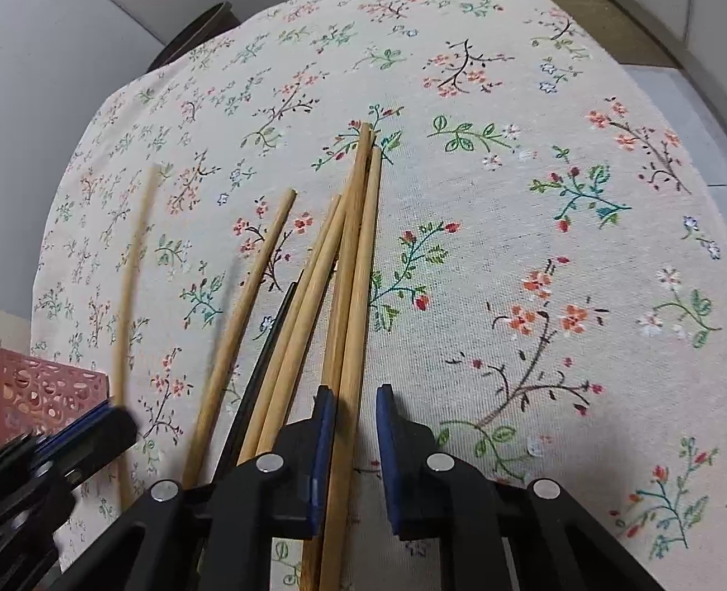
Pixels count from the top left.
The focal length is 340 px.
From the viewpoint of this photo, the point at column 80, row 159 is 34.6 cm away.
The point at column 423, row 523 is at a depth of 6.3 cm.
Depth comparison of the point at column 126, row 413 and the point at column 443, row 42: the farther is the point at column 443, row 42.
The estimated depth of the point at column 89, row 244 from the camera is 29.3 cm.
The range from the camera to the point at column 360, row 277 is 14.7 cm.
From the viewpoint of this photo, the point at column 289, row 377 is 14.5 cm away.
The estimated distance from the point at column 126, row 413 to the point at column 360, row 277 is 11.9 cm.
